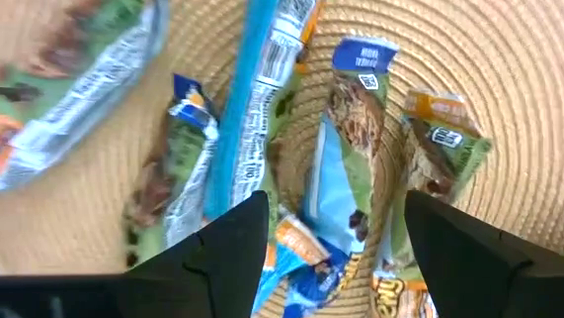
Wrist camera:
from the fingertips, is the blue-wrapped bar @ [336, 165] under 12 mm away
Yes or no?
no
